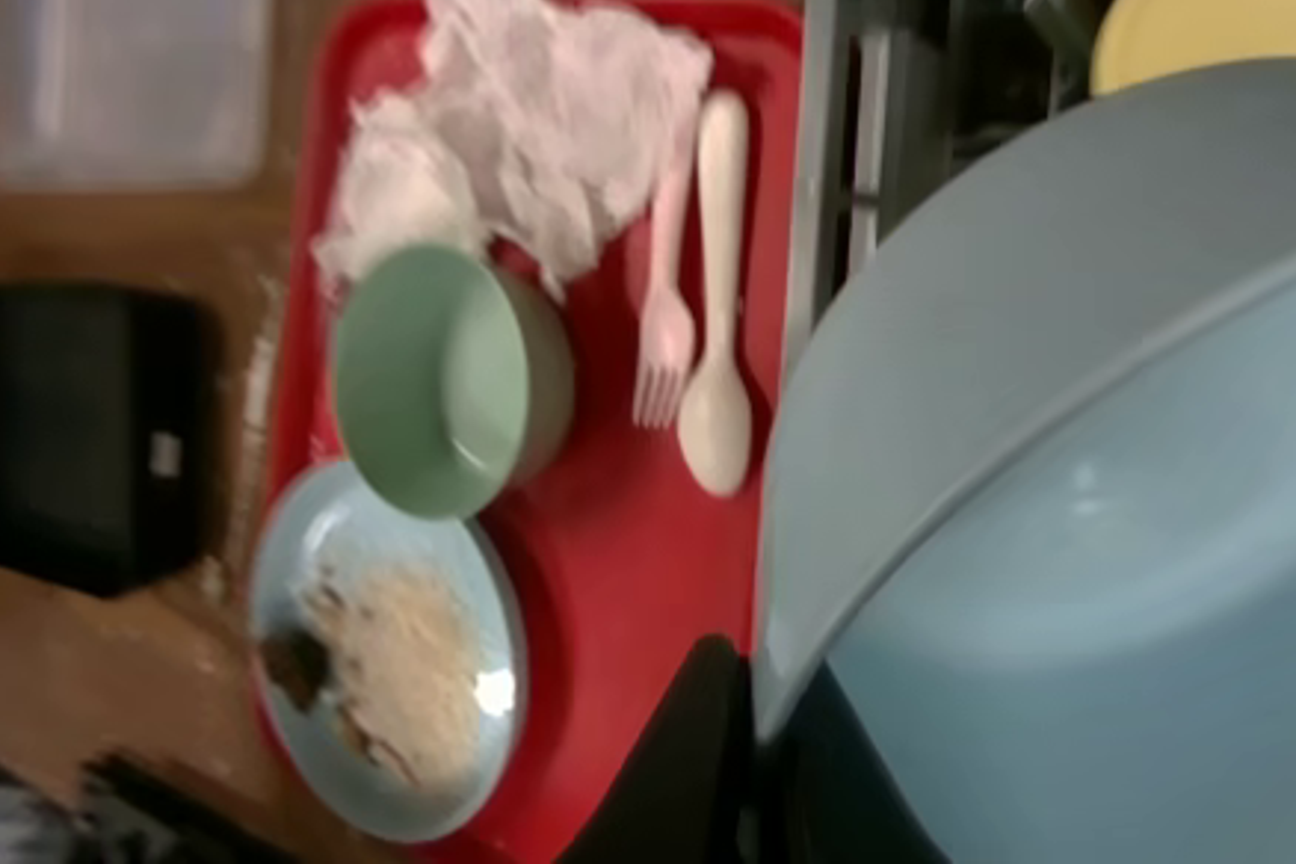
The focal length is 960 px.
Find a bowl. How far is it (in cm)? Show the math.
Position in the image: (451, 356)
Edges: (452, 250), (452, 516)
Size in the image = 516 − 250 = 266 px
Physical size ≈ 11.8 cm
Distance = focal length × physical size ÷ size in the image = 960 × 11.8 ÷ 266 = 42.6 cm
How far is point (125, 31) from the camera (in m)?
0.476
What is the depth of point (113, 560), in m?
0.591
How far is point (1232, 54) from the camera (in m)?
0.191
